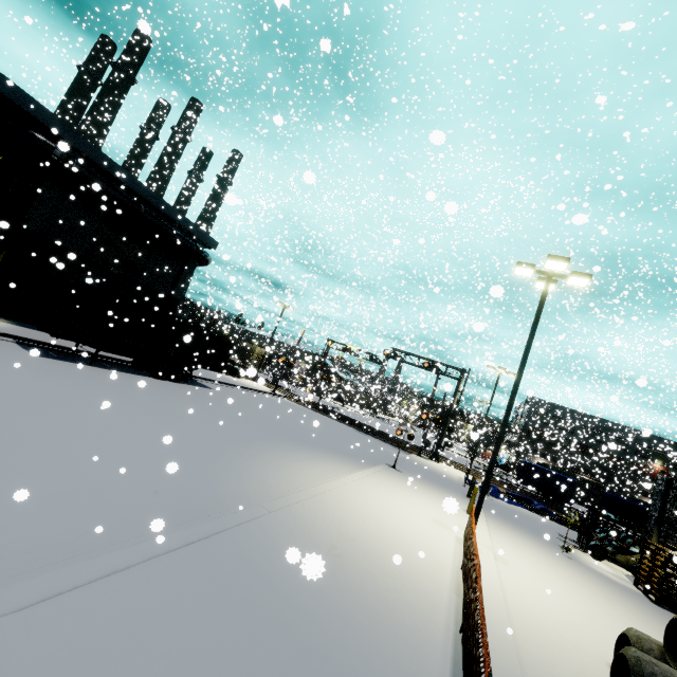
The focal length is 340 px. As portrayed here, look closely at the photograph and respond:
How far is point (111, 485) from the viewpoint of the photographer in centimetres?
658

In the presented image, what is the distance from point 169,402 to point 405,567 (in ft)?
39.6

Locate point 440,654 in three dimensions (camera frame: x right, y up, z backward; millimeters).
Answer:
(1494, -4620, -4953)

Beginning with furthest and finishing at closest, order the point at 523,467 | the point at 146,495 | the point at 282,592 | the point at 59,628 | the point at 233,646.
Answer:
1. the point at 523,467
2. the point at 146,495
3. the point at 282,592
4. the point at 233,646
5. the point at 59,628

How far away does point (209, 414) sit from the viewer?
15906mm

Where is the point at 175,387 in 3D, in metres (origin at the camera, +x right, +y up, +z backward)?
(-9.21, -2.77, -19.08)

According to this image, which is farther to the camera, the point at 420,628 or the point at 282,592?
the point at 420,628

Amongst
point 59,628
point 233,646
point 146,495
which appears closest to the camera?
point 59,628

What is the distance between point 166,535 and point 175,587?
107 centimetres

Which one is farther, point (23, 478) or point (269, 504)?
point (269, 504)

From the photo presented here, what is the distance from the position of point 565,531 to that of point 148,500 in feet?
80.9

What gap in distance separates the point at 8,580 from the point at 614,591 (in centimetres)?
1719

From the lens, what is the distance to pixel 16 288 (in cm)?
1861

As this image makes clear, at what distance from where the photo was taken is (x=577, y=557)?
15.2 metres

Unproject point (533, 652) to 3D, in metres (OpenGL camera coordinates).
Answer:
(3.61, -5.80, -6.26)

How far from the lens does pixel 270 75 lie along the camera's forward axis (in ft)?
17.9

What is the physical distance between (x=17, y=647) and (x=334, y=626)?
348cm

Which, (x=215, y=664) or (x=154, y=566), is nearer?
(x=215, y=664)

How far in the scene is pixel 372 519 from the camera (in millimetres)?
9453

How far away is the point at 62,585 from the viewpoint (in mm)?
3635

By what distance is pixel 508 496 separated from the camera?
25.2 metres

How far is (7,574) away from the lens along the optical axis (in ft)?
12.7

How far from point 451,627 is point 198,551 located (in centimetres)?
439
